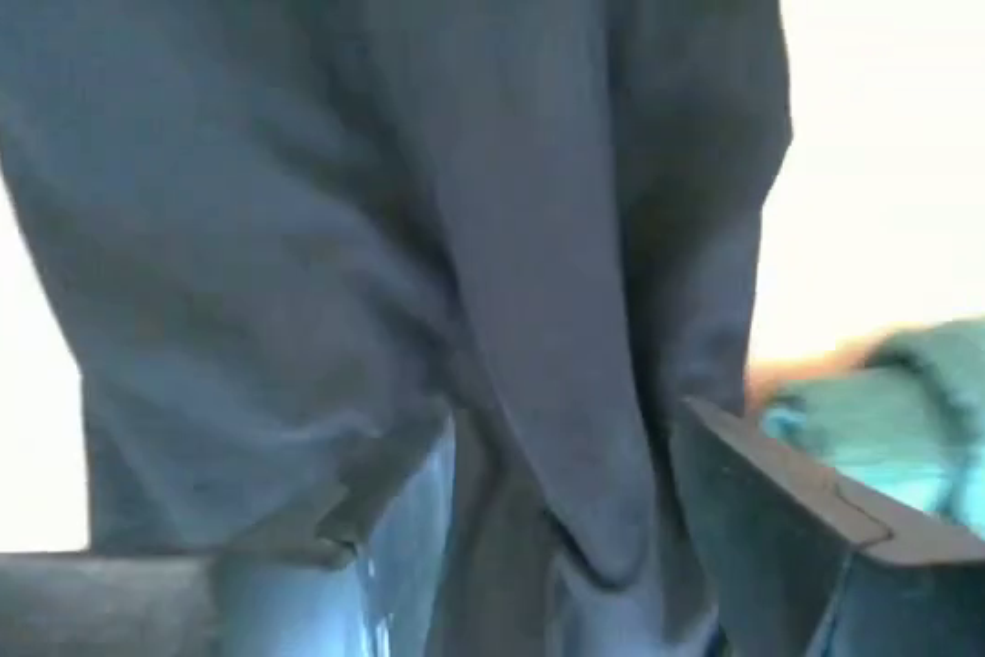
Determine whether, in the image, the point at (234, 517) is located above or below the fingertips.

In the image, the point at (234, 517) is below the fingertips.

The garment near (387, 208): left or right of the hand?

Looks like left.

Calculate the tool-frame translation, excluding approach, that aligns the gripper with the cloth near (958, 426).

Go 11.2cm right and 2.5cm down.

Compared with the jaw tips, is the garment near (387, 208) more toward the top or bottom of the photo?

The garment near (387, 208) is closer to the top edge than the jaw tips.

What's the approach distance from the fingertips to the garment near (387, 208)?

The garment near (387, 208): 8.2cm.

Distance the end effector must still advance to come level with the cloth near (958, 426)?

4.5cm ahead.

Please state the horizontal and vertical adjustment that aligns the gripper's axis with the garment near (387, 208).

Go 4.7cm left and 2.7cm up.

